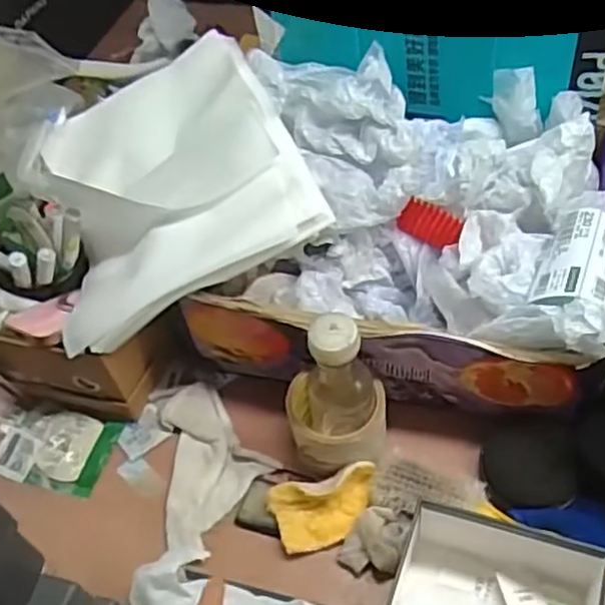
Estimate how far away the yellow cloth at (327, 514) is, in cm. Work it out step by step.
Edge pixels: (266, 502), (375, 472)
Real size ≈ 10.1 cm
Size in pixels = √((375 − 266)² + (502 − 472)²) = 113 px
Focal length ≈ 700 px
Depth = focal length × real size / size in pixels = 700 × 10.1 / 113 = 62.6 cm
